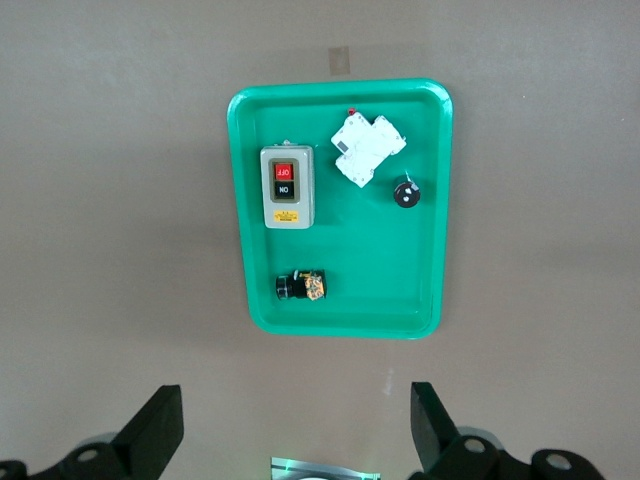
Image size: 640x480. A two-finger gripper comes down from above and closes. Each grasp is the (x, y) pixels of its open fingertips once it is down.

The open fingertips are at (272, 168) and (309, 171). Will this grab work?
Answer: No

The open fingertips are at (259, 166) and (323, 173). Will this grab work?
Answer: Yes

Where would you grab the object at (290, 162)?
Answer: [[257, 182], [326, 177]]

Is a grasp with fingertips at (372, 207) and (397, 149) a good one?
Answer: No

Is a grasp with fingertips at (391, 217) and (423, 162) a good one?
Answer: Yes

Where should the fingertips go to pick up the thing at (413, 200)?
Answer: [[384, 196], [426, 183]]

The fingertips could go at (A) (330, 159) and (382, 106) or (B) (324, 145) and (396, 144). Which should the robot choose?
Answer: A

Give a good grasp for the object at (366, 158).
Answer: [[333, 120], [386, 169]]

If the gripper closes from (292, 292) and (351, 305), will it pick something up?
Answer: No

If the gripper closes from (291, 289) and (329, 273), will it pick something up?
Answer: No

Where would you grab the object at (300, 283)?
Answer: [[274, 275], [331, 289]]

